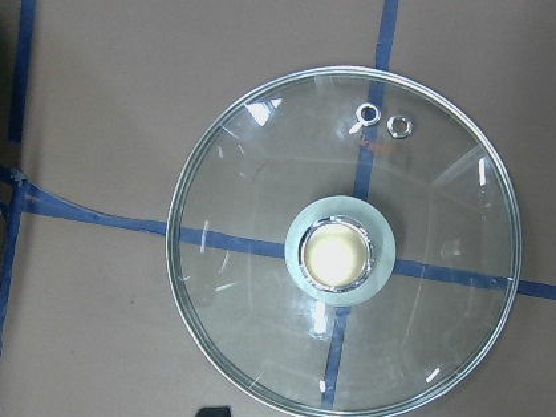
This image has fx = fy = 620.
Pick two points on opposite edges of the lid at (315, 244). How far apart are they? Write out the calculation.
Actual size ≈ 23.8 cm
Opposite edges: (167, 244), (520, 244)
Size in the image = 520 − 167 = 353 px
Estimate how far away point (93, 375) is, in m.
0.437
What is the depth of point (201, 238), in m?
0.423
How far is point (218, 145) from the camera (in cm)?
41.5
